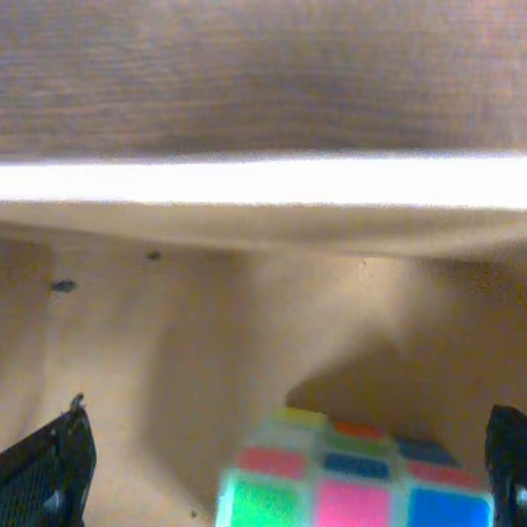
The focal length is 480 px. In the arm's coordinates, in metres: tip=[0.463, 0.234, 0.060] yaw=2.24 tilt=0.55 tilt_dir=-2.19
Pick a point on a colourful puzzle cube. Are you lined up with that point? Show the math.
Colourful puzzle cube: pixel (328, 492)
Going straight down, the gripper lands at: (311, 384)
Error right in the image ≈ 0.010 m
Error up in the image ≈ -0.015 m
Image right, in the arm's axes = (cos(yaw), sin(yaw)) = (cos(2.24), sin(2.24)) = (-0.620, 0.784)
Image up, in the arm's axes = (-sin(yaw), cos(yaw)) = (-0.784, -0.620)
Move = error right × image right + error up × image up = 0.010 × (-0.620, 0.784) + (-0.015) × (-0.784, -0.620) = (0.006, 0.017) m
Goal = tip + move = (0.463, 0.234) + (0.006, 0.017) = (0.469, 0.251) m
Distance to move = √(0.006² + 0.017²) = 0.018 m
Lined up (within 0.02 m)? 0.018 < 0.02, so yes
